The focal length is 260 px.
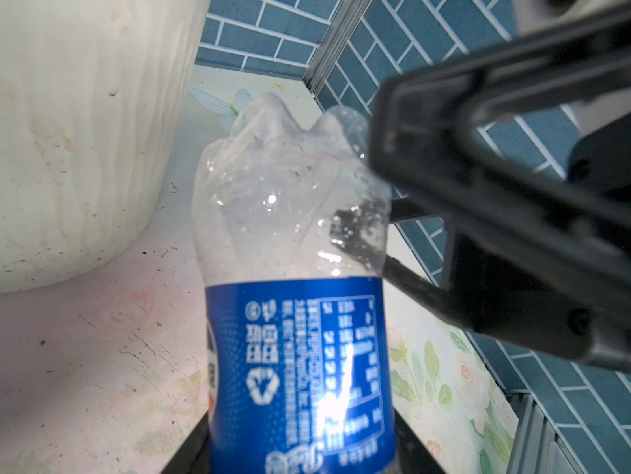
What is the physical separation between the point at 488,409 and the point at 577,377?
161 mm

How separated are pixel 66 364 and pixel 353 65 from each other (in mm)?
626

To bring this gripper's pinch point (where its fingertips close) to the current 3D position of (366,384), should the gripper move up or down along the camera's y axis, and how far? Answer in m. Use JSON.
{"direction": "up", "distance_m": 0.025}

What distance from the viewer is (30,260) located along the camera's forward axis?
150 mm

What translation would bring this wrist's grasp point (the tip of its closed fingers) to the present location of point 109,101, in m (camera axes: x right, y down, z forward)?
(-0.085, -0.114, 0.028)

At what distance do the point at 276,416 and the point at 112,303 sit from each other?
22.4 cm

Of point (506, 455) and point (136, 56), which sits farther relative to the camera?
point (506, 455)

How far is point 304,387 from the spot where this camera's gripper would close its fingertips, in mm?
44

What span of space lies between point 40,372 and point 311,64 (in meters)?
0.634

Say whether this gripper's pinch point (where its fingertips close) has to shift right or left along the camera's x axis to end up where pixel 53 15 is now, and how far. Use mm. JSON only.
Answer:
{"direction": "left", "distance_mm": 71}

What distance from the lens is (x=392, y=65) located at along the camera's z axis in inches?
20.76

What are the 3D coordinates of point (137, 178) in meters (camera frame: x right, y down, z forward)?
(-0.118, -0.036, 0.171)

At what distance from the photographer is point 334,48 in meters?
0.571

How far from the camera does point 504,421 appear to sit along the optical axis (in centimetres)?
42.5

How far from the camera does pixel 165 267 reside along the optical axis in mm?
246

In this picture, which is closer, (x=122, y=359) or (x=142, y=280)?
(x=122, y=359)

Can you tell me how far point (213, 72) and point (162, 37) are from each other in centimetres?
35.9

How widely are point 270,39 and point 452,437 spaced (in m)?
0.656

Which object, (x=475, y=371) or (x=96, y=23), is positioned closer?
(x=96, y=23)

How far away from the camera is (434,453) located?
31.7 centimetres

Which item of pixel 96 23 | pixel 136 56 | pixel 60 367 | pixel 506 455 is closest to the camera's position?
pixel 96 23

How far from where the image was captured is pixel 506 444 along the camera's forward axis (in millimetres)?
401

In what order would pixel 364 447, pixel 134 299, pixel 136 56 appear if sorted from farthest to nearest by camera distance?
pixel 134 299 → pixel 136 56 → pixel 364 447

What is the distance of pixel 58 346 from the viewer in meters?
0.176

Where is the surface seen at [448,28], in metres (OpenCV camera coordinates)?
(0.206, -0.303, 0.460)

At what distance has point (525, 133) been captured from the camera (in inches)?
16.63

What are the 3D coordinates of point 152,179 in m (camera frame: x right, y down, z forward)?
(-0.122, -0.039, 0.192)
